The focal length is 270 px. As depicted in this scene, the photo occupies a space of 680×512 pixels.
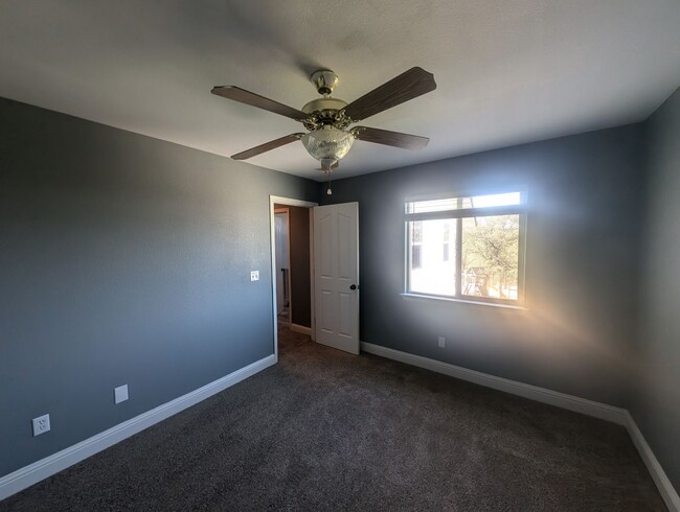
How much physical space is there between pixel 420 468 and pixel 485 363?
144 centimetres

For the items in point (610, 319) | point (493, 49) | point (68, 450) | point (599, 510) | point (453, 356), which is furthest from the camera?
point (453, 356)

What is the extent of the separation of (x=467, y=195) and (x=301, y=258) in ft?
8.81

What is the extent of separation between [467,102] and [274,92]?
123cm

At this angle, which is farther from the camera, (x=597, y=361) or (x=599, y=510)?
(x=597, y=361)

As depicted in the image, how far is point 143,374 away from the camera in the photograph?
2.28m

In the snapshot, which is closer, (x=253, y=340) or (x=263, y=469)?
(x=263, y=469)

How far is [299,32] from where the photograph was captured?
1156mm

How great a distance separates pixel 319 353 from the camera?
3723 millimetres

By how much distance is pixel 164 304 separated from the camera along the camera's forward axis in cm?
241

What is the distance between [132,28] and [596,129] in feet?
10.4

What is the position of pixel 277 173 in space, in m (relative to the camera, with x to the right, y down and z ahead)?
(-0.78, -1.03, 3.39)

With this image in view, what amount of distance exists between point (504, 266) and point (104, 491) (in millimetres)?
3573

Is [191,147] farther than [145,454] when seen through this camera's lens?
Yes

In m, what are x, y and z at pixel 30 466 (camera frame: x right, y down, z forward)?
(-2.00, 1.36, 1.75)

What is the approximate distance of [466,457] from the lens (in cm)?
193

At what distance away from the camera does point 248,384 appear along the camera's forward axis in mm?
2943

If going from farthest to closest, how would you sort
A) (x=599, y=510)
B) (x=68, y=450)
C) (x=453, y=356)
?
(x=453, y=356)
(x=68, y=450)
(x=599, y=510)

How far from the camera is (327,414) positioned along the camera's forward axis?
2420 mm

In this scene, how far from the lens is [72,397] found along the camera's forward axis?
75.7 inches

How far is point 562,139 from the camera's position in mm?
2375

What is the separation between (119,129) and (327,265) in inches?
103

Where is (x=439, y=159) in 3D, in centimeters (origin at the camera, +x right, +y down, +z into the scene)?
(111, -108, 301)
